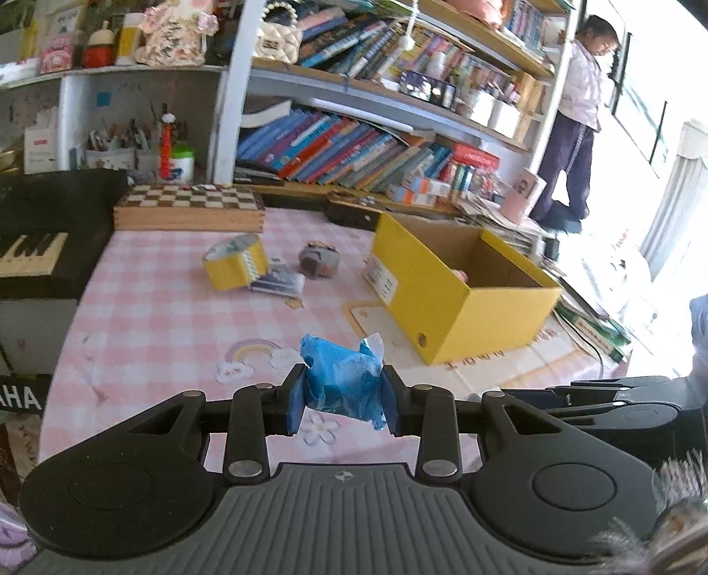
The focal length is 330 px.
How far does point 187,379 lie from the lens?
0.964 feet

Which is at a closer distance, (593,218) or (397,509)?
(397,509)

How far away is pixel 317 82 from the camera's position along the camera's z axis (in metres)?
0.699

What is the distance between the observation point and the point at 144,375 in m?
0.279

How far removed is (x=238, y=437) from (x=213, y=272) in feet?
1.176

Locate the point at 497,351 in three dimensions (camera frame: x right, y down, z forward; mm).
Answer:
(235, 87, 457)

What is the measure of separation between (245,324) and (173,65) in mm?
523

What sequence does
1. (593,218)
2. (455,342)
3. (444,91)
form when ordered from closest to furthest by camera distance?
(455,342) < (444,91) < (593,218)

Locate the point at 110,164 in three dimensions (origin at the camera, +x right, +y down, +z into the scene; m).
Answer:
(-0.571, -0.321, 0.624)

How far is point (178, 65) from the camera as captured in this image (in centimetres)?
46.4

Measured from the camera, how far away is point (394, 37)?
2.141 ft

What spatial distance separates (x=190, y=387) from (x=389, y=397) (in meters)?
0.245

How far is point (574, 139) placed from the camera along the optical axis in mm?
1060

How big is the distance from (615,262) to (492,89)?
1.882 metres

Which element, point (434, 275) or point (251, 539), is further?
point (434, 275)

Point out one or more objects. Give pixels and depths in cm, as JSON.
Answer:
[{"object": "person", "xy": [575, 115], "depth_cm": 98.4}, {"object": "yellow tape roll", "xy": [237, 263], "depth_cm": 39.3}, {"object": "small packet", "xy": [279, 281], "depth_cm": 43.1}, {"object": "pink checked table", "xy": [155, 310], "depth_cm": 36.1}, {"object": "crumpled blue packet", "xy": [343, 378], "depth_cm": 13.4}, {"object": "grey toy", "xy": [319, 261], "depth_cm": 49.1}]

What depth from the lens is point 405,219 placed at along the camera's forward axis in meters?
0.512

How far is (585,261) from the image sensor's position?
1444 mm
